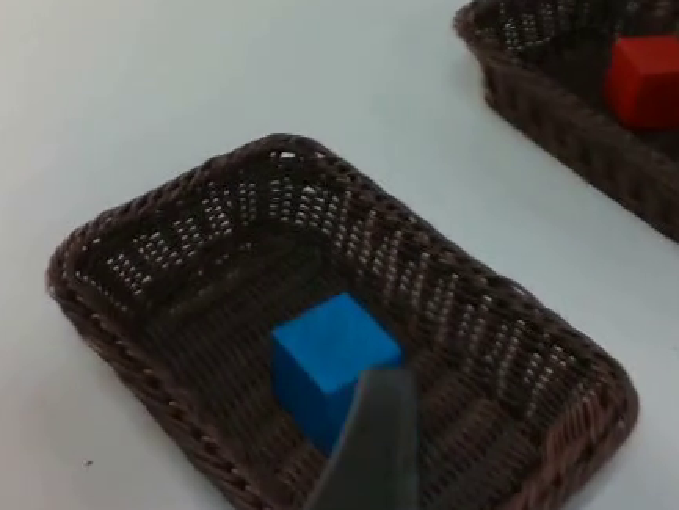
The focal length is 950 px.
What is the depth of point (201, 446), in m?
0.444
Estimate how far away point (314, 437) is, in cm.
50.0
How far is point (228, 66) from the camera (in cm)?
78.7
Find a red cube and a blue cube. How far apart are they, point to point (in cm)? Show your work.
Red cube: pixel (656, 74), depth ≈ 67.6 cm
Blue cube: pixel (322, 349), depth ≈ 48.7 cm
Difference in the image plane ≈ 28.0 cm
Depth difference = 67.6 − 48.7 = 18.9 cm
Distance = √(difference in the image plane² + depth difference²) = √(28.0² + 18.9²) = 33.8 cm
